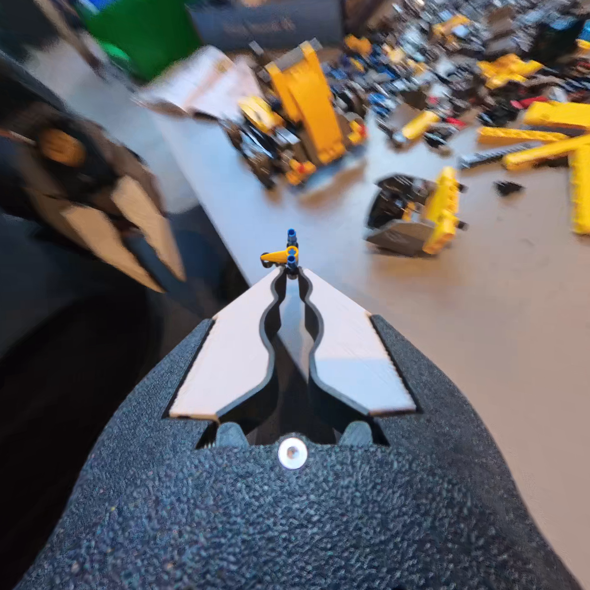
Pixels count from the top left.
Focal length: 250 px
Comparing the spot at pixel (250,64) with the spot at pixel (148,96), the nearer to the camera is the spot at pixel (250,64).
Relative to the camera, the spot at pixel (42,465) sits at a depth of 8.6 inches.
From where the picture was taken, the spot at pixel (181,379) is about 2.8 inches away.
